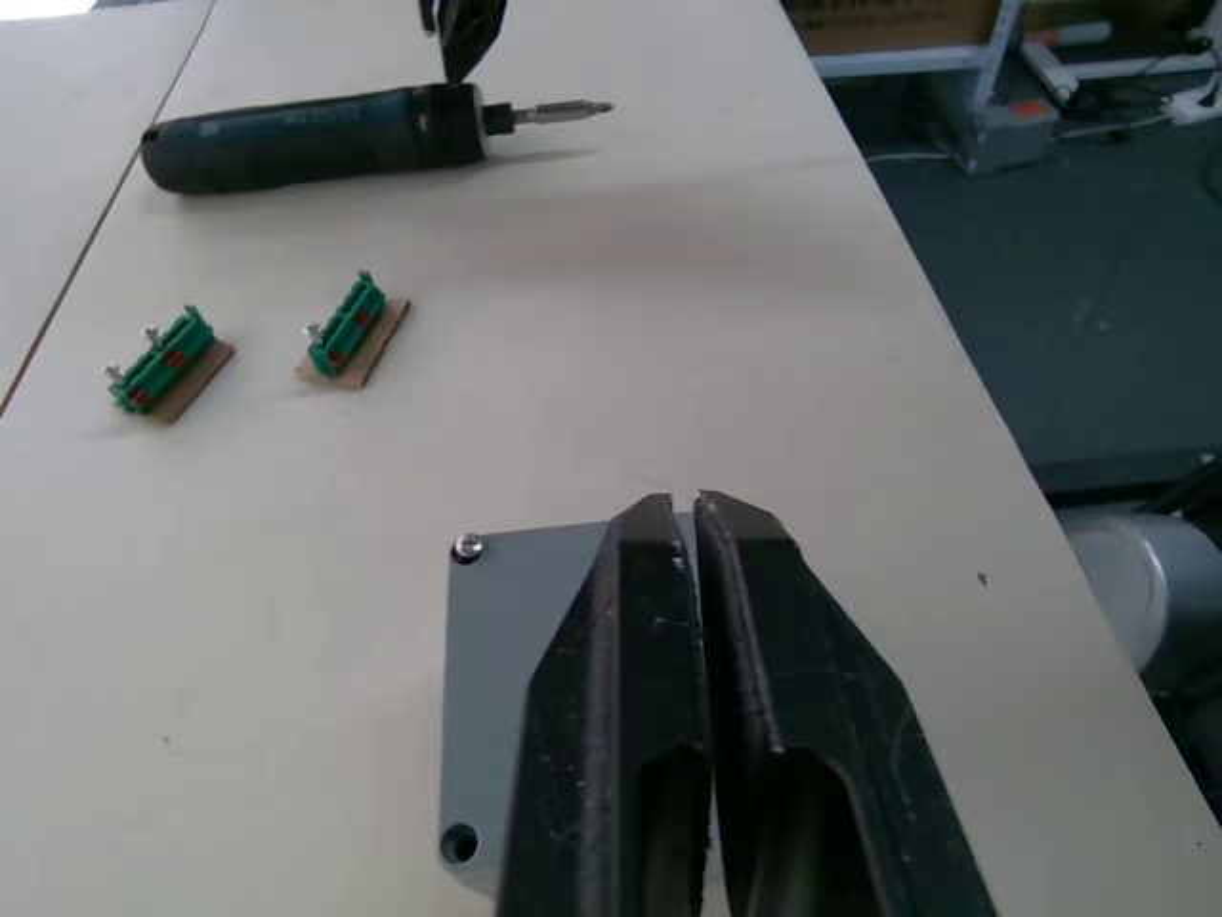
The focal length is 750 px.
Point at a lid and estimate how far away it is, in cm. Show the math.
Location: (501, 633)
Edge pixels: (439, 833), (531, 530)
Apparent span = √((531 - 439)² + (833 - 530)²) = 317 px
Real span ≈ 6.8 cm
Depth = focal length · real span / apparent span = 750 · 6.8 / 317 = 16.1 cm
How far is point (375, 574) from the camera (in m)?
0.246
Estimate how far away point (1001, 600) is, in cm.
22.6
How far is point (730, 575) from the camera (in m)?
0.073
